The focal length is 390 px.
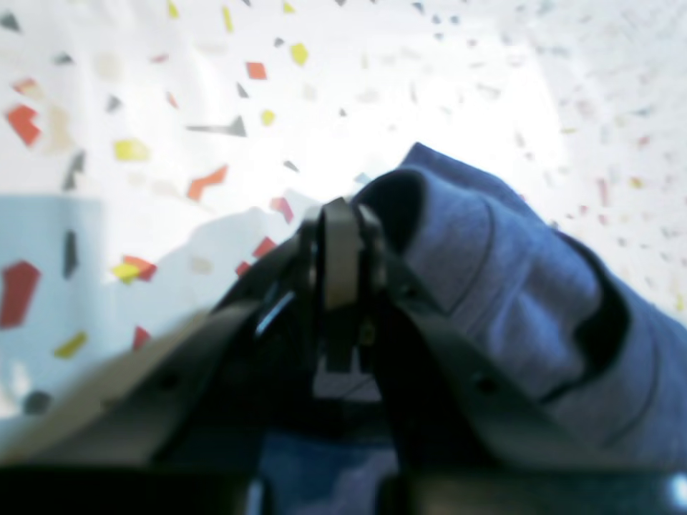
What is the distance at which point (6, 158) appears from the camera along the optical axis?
11.1cm

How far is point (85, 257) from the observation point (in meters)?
0.11

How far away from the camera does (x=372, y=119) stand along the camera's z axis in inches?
6.52

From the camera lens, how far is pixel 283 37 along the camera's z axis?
159 millimetres

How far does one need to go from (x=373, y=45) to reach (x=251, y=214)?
0.10 meters

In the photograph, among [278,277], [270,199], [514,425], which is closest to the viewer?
[514,425]

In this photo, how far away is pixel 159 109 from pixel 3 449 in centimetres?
10.9

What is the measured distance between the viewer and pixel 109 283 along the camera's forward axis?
11.3 centimetres

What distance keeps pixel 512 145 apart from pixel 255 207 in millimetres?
137

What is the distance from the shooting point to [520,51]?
220mm

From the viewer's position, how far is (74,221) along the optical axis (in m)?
0.11

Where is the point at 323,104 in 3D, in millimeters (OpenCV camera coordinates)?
(-8, -62, 158)

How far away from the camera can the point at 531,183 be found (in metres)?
0.20

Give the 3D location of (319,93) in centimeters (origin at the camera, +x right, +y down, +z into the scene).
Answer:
(-1.0, -6.7, 15.8)

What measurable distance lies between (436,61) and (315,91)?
71mm

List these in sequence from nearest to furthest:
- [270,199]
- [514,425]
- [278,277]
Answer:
[514,425]
[278,277]
[270,199]

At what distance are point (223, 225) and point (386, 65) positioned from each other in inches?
4.22

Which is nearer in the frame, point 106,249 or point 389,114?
point 106,249

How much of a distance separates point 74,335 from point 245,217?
0.200 ft

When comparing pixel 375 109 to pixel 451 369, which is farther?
pixel 375 109

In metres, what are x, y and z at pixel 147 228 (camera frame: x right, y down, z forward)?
(-0.061, -0.009, 0.121)

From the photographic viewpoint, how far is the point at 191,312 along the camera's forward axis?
119 mm

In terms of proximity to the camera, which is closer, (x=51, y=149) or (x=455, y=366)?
(x=455, y=366)
